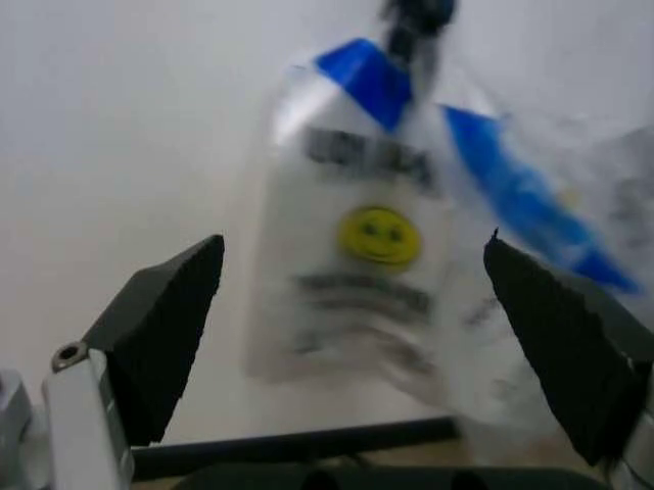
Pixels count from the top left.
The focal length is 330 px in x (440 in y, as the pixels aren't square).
depth reading for pixel (236, 433) (millimetres) ... 562
point-to-point distance pixel (314, 287)–pixel (383, 352) (millimetres) ... 146
closer to viewer pixel (115, 203) vs pixel (402, 360) ... pixel (115, 203)
which farther pixel (190, 211) or pixel (383, 352) ... pixel (383, 352)
pixel (316, 421) observed depth (millimetres) ... 600
pixel (314, 287) camera distance (millimetres) ... 451
